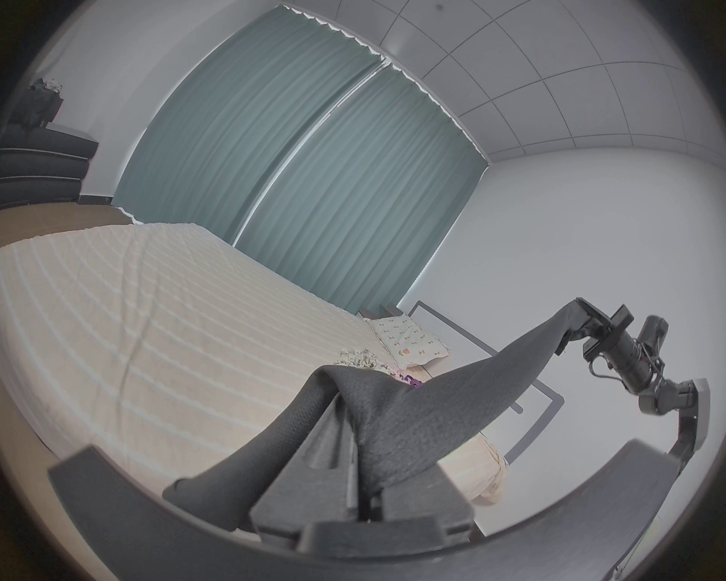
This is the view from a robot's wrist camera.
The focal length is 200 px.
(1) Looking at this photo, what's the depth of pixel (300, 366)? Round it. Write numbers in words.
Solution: sixty-four centimetres
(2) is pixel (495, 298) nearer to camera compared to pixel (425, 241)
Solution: yes
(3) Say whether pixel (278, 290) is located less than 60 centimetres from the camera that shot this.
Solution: no
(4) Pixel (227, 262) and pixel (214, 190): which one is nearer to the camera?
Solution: pixel (227, 262)
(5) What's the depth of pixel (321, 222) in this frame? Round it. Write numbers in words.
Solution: one hundred seventy-five centimetres
